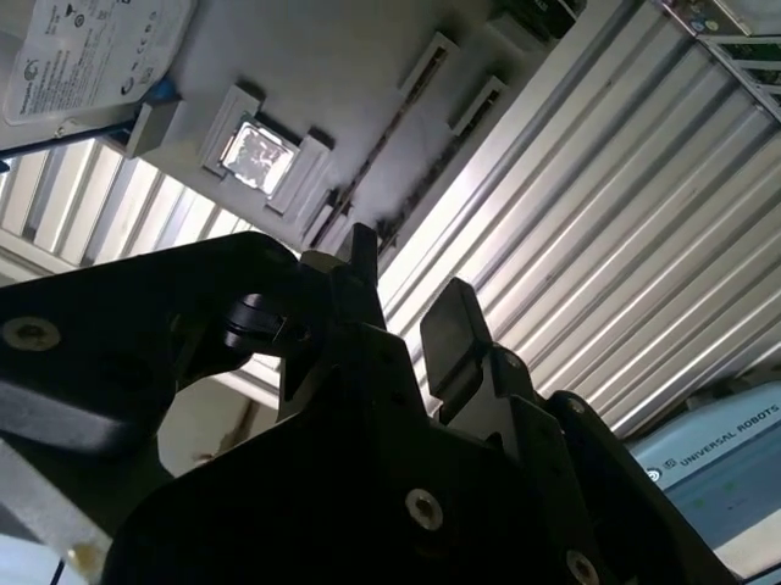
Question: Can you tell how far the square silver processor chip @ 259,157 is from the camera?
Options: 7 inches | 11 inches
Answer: 11 inches

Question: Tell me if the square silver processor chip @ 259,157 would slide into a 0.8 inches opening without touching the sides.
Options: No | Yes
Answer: No

